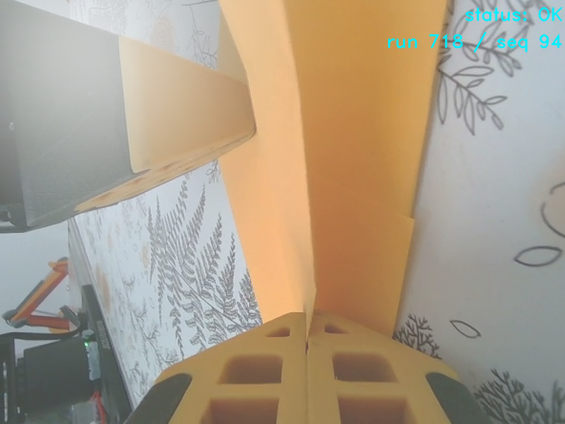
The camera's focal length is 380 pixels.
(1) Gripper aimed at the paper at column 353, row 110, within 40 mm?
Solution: No.
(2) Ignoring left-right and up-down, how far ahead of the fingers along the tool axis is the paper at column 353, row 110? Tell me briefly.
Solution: Estimated 8 mm.
